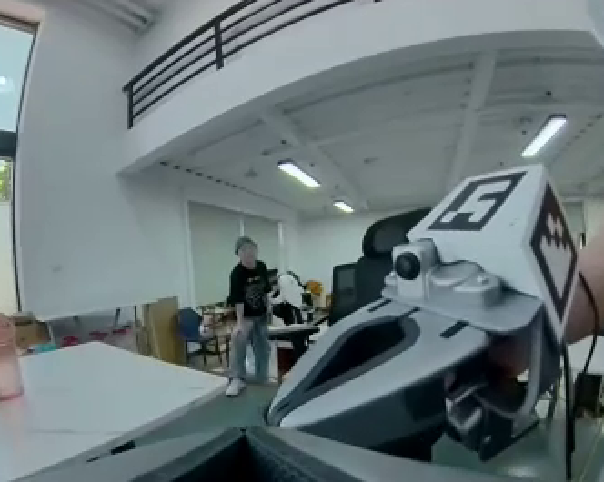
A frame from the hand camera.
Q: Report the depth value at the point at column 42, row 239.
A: 2.05m
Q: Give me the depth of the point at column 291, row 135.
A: 3.13m
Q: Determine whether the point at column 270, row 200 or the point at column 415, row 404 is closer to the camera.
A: the point at column 415, row 404
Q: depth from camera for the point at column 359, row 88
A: 2.66m
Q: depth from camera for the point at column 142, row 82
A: 3.12m
